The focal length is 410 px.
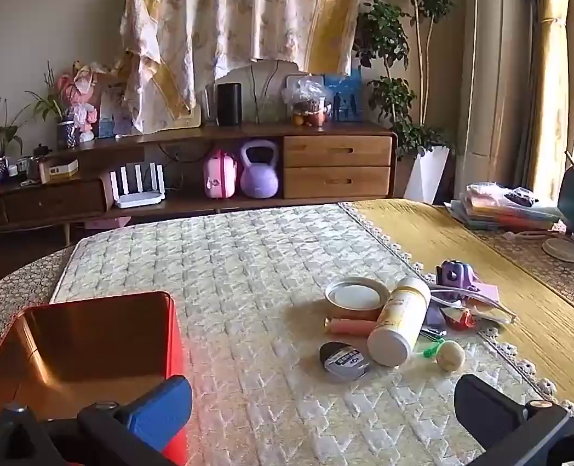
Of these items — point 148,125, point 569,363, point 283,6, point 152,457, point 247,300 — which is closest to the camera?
point 152,457

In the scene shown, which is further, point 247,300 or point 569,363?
point 247,300

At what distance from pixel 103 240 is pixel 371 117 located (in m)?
1.686

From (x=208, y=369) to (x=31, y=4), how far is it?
89.12 inches

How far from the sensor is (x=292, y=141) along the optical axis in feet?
5.823

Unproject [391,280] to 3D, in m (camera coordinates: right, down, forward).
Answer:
(0.140, 0.063, 0.539)

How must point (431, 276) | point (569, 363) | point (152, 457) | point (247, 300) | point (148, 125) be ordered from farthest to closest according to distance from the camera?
point (148, 125) → point (431, 276) → point (247, 300) → point (569, 363) → point (152, 457)

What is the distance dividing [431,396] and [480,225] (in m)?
0.476

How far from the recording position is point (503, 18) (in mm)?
1520

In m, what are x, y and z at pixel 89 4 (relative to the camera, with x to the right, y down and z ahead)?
(-1.017, -1.179, 1.672)

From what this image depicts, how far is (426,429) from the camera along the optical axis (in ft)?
0.976

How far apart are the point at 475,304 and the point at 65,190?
1.802 meters

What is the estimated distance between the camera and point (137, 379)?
0.365m

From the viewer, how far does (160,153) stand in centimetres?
200.9

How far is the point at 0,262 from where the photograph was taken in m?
1.674

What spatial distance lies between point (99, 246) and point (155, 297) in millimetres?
304

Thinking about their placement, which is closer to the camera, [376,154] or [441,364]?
[441,364]

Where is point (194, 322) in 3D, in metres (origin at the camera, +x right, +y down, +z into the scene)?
(-0.108, 0.101, 0.458)

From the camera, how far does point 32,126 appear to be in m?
1.868

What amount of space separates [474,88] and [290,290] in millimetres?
1707

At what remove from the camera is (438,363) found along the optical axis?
1.201ft

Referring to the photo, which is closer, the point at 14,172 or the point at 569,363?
the point at 569,363

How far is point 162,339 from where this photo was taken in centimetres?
41.4
